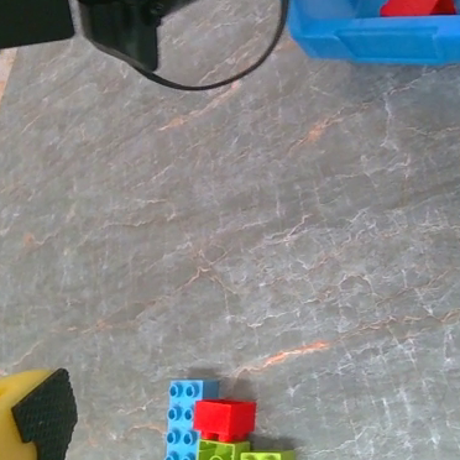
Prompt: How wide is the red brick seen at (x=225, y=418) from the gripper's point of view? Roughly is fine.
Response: 0.03m

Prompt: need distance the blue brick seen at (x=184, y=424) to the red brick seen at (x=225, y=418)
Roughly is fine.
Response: 0.05m

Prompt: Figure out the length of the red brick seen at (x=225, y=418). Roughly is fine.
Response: 0.04m

